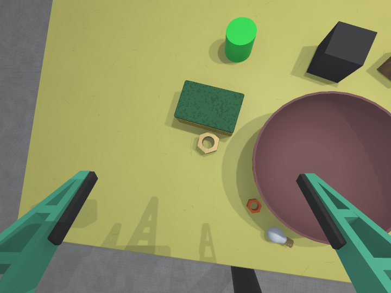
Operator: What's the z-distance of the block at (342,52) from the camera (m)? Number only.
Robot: 0.238
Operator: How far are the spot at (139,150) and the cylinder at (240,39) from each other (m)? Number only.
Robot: 0.243
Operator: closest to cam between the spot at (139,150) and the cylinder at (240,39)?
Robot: cylinder at (240,39)
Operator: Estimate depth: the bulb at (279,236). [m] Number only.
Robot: 0.250
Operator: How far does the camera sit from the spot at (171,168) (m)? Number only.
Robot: 0.303
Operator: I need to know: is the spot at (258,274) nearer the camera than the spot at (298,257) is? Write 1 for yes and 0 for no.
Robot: 0
